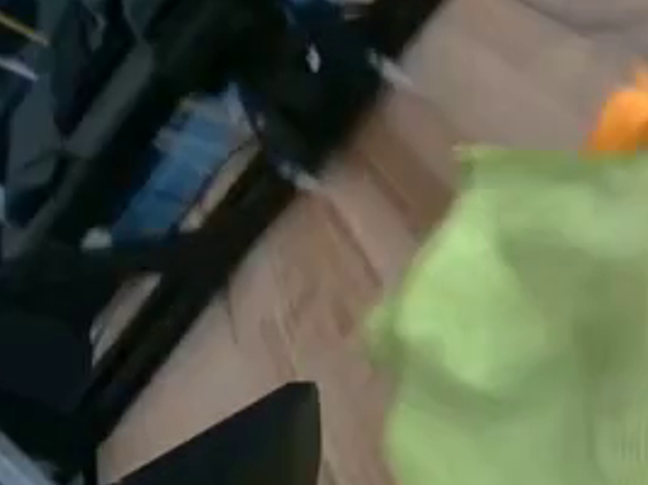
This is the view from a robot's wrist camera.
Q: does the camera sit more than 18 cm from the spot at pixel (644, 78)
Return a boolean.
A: true
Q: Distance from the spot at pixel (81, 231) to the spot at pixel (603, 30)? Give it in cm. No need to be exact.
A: 70 cm
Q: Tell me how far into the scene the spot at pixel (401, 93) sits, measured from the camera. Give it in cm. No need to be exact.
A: 58 cm
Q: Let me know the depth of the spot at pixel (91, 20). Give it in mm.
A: 1113 mm
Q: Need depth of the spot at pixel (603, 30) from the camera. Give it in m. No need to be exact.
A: 0.43 m
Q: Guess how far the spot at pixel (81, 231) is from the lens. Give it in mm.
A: 973 mm
